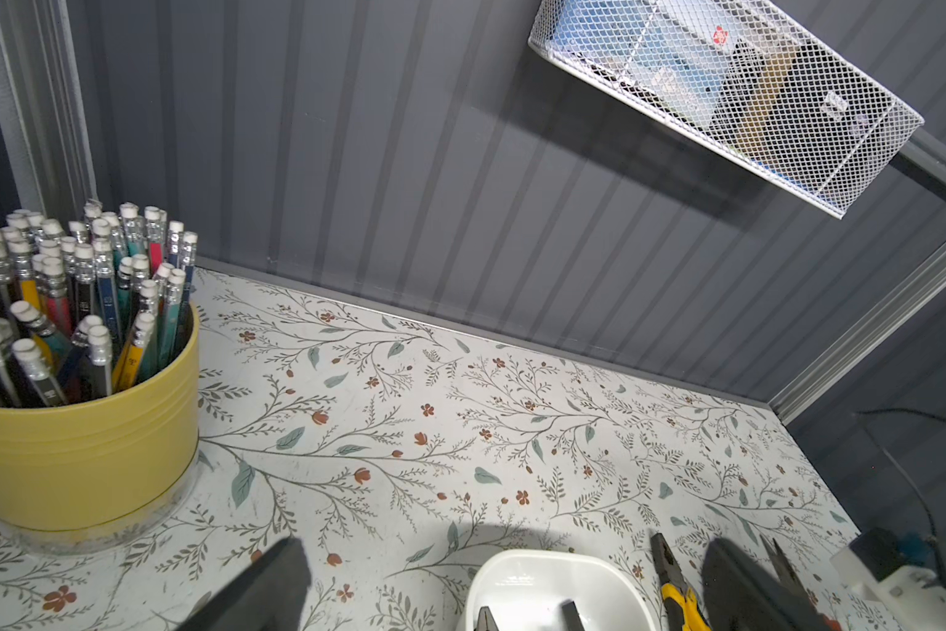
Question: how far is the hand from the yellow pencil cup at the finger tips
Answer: 0.269 m

